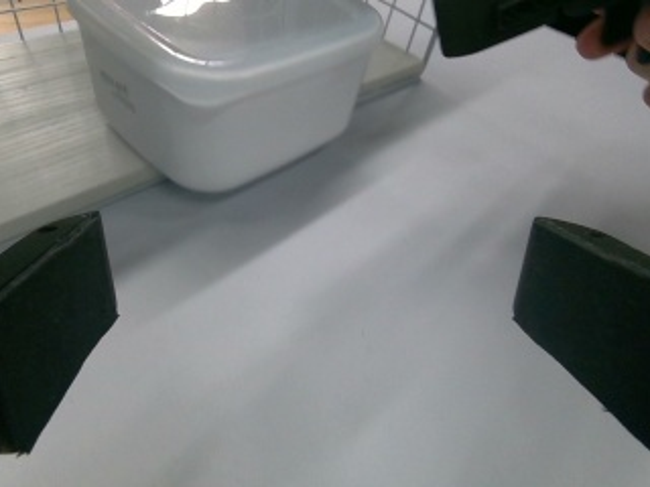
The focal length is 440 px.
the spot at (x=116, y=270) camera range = 7 inches
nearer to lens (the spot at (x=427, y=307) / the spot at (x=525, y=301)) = the spot at (x=525, y=301)
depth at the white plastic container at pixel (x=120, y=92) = 7 inches
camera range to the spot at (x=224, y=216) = 9 inches
